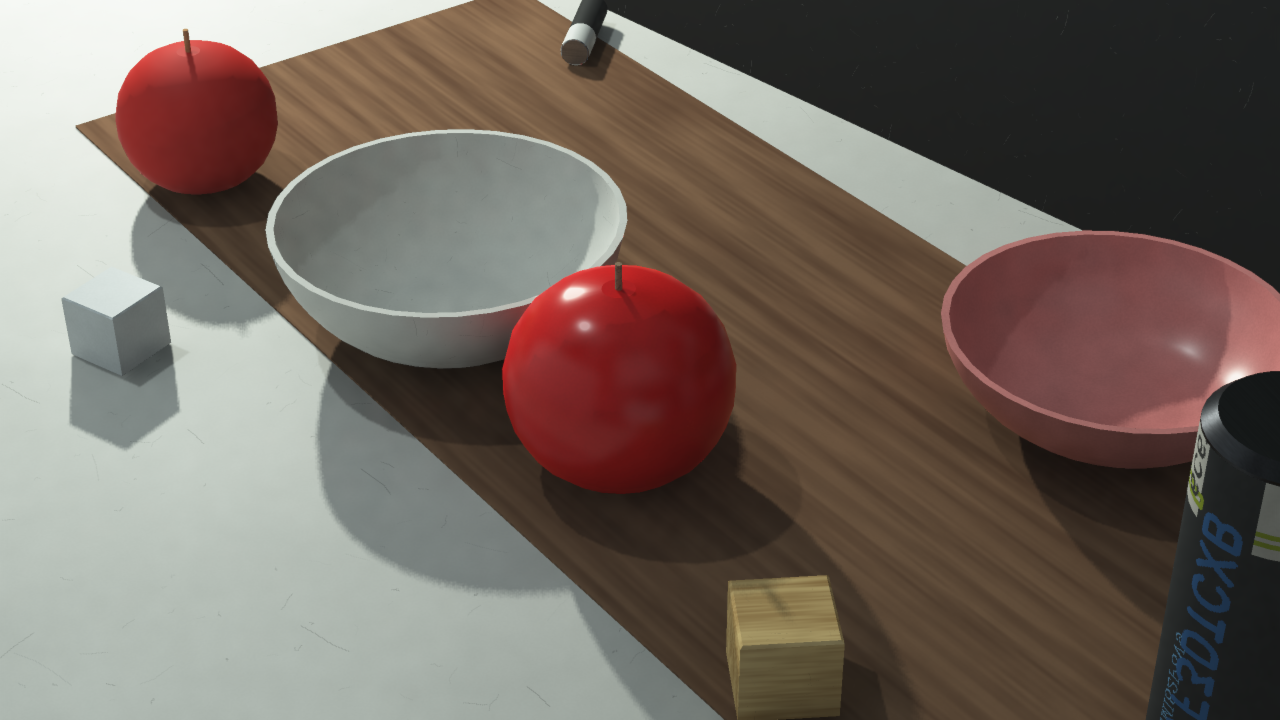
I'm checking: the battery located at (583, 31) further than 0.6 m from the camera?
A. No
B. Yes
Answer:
B.
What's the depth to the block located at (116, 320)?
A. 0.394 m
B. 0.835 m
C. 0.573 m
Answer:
B.
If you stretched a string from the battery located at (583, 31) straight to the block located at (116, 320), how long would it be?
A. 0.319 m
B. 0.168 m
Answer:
A.
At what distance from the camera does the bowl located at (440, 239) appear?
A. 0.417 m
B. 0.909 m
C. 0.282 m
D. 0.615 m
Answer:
B.
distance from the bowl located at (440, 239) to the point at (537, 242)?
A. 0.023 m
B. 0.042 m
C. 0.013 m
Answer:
B.
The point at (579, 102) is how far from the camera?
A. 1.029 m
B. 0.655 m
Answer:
A.
